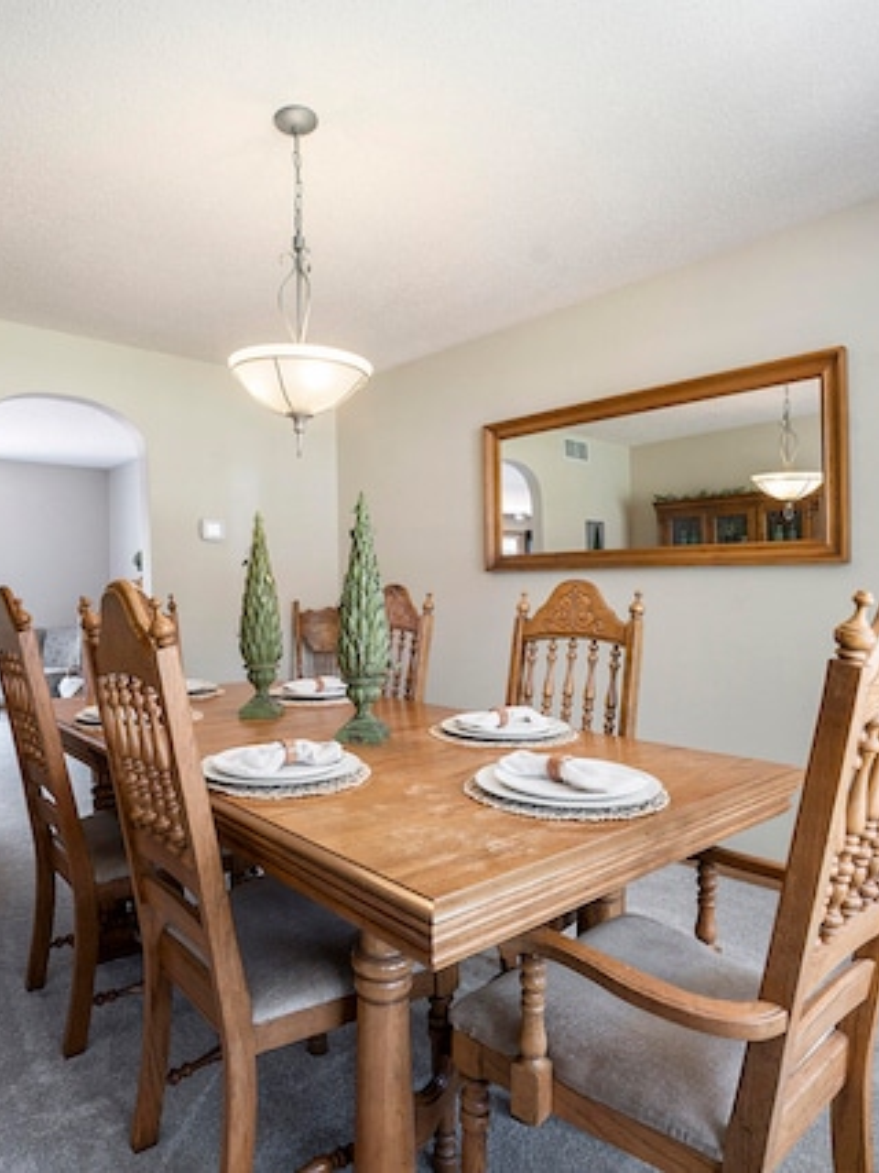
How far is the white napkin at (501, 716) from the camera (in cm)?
189.2
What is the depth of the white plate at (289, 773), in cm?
142.8
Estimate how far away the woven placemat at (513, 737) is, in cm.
179.2
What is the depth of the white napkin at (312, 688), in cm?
251.4
